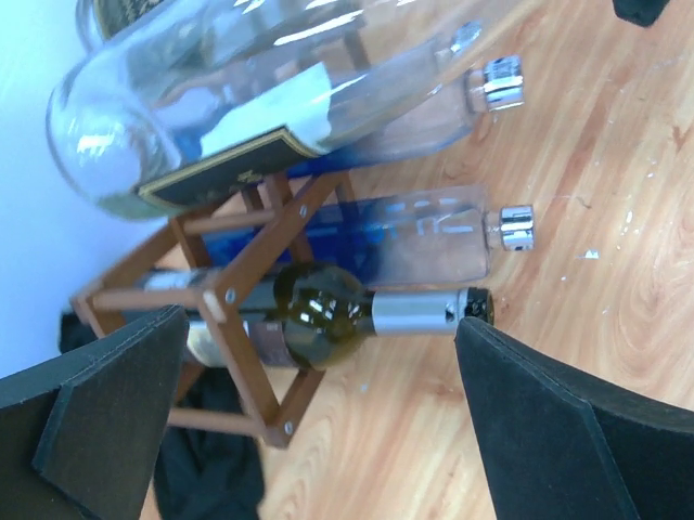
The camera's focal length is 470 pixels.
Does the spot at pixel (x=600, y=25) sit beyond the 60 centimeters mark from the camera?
no
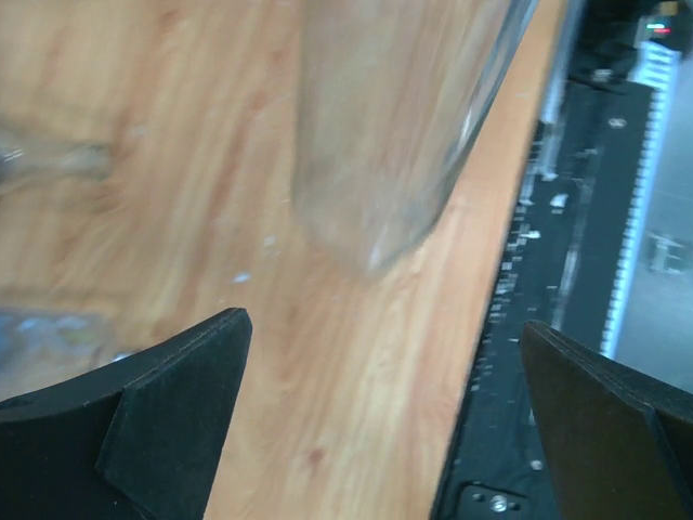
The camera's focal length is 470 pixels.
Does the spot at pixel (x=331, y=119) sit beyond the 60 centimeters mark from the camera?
no
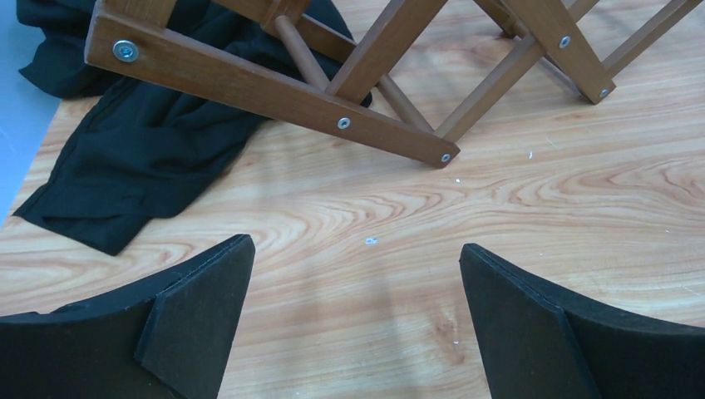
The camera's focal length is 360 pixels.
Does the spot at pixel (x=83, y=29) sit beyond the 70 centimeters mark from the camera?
no
